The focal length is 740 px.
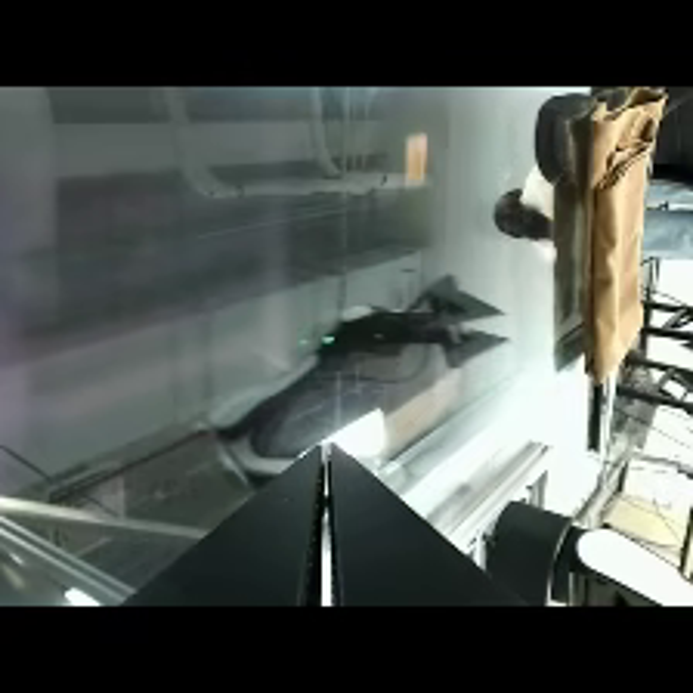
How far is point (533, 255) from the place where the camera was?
2.653 feet

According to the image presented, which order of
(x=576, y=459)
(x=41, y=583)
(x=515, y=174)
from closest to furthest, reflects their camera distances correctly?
1. (x=41, y=583)
2. (x=515, y=174)
3. (x=576, y=459)

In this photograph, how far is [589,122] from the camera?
32.72 inches

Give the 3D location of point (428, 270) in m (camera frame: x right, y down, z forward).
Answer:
(0.085, -0.071, 0.602)

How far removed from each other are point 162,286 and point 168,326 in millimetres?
22

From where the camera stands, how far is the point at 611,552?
0.755m

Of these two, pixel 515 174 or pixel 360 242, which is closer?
pixel 360 242

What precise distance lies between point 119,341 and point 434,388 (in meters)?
0.374

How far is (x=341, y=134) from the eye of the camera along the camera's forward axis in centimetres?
46.4

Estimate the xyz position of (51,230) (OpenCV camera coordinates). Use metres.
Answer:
(-0.114, -0.054, 0.313)

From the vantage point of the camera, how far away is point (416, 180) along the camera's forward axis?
0.552m

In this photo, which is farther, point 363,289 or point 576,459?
point 576,459

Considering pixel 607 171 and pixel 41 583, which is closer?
pixel 41 583

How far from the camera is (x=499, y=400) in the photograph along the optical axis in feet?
2.685

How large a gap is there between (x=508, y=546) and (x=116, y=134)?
0.621m

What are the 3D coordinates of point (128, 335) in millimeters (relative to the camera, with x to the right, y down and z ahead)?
(-94, -11, 358)

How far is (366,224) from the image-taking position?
0.511 meters

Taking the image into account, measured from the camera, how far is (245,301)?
42.4 centimetres

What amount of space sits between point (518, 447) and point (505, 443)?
6.0 centimetres

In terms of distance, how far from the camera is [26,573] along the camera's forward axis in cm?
33.9

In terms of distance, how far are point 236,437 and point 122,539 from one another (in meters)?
0.092

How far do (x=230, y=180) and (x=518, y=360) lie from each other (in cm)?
53.3

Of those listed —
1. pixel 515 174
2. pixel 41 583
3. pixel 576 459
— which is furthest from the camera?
pixel 576 459
